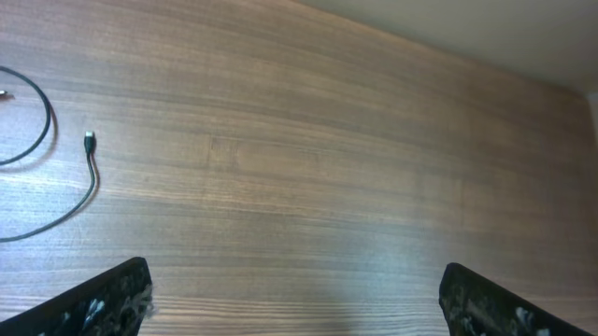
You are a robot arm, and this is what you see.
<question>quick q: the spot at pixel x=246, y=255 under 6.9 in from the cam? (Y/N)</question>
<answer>N</answer>
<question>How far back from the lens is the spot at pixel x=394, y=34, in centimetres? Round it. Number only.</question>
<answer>62</answer>
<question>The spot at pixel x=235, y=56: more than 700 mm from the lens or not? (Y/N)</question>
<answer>N</answer>
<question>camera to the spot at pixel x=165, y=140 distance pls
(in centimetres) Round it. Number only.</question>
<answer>43</answer>
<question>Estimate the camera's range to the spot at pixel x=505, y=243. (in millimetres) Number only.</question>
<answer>601</answer>
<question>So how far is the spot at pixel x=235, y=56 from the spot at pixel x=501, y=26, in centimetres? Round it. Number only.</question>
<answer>53</answer>
